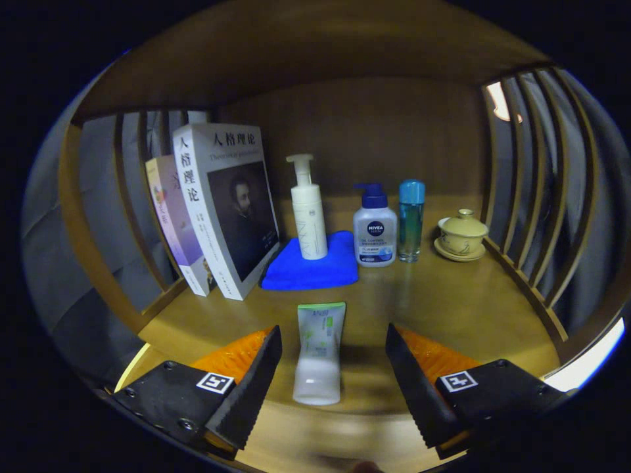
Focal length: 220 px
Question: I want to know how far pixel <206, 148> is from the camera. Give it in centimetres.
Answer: 20.7 cm

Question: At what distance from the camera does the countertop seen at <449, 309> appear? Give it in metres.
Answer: 0.200 m

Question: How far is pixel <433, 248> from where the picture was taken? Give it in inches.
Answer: 13.1 in

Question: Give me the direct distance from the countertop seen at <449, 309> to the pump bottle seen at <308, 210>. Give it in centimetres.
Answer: 23.6 cm

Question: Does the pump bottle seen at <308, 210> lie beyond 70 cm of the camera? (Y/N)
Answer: N

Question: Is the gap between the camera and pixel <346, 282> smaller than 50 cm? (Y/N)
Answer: Y

